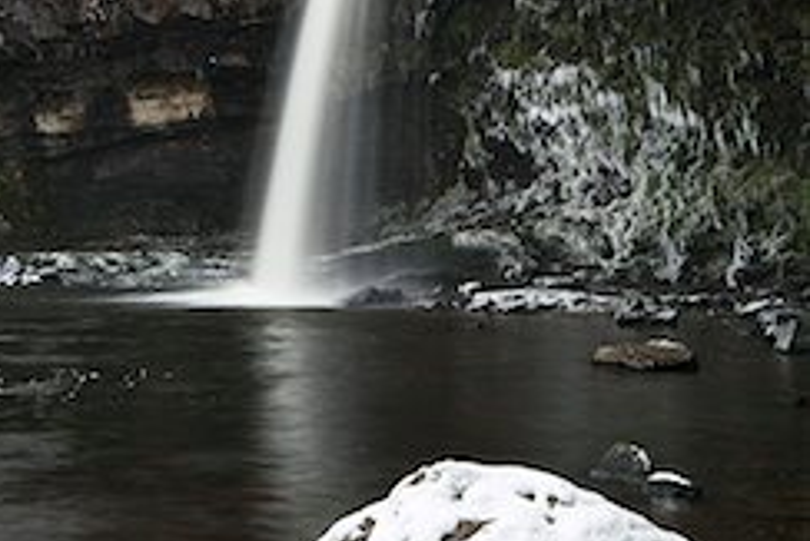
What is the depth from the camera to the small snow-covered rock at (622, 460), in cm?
833.6
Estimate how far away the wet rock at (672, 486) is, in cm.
782.4
